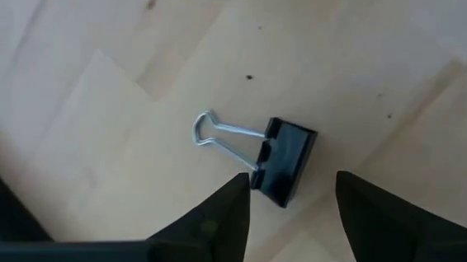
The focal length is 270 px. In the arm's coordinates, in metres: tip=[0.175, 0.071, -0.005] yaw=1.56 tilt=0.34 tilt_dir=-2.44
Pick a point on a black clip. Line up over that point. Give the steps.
Black clip: at (280, 161)
Spot straight below the gripper: (290, 180)
Gap right in the image ≈ -0.004 m
Gap up in the image ≈ 0.008 m
Image right, in the arm's axes = (cos(yaw), sin(yaw)) = (cos(1.56), sin(1.56)) = (0.011, 1.000)
Image up, in the arm's axes = (-sin(yaw), cos(yaw)) = (-1.000, 0.011)
Move = gap right × image right + gap up × image up = -0.004 × (0.011, 1.000) + 0.008 × (-1.000, 0.011) = (-0.008, -0.004) m
Goal = tip + move = (0.175, 0.071) + (-0.008, -0.004) = (0.167, 0.067) m
Length of the move = √((-0.008)² + (-0.004)²) = 0.009 m
Lined up already (within 0.02 m)? 0.009 < 0.02, so yes
